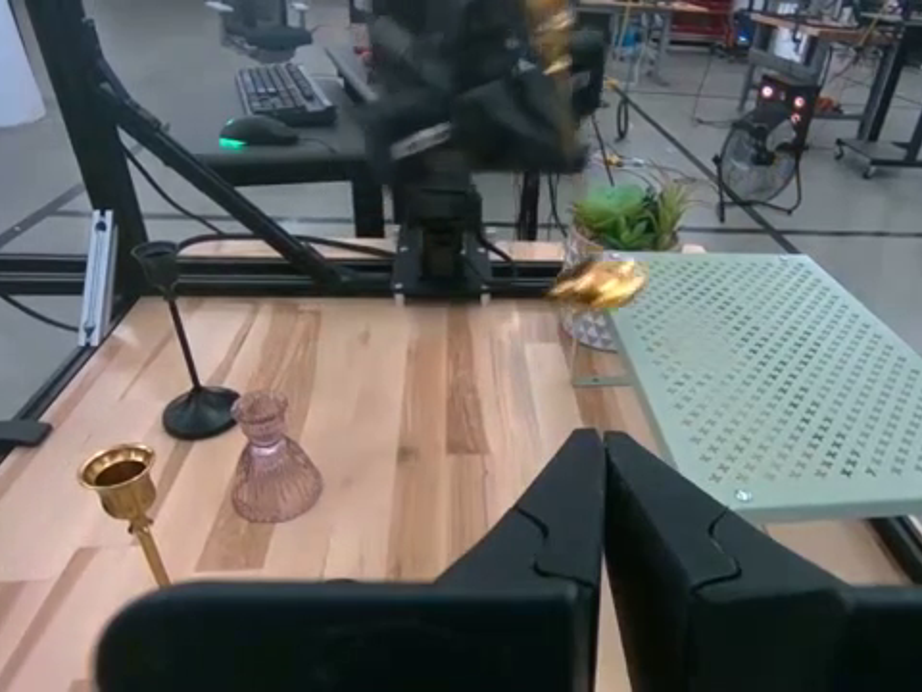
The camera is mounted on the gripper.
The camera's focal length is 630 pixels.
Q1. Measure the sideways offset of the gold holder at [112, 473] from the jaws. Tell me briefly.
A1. 22.7cm left or so.

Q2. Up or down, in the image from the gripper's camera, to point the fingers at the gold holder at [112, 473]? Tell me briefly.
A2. Looks like down.

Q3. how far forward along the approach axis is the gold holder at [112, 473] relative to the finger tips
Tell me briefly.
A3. Looks like 17.3cm.

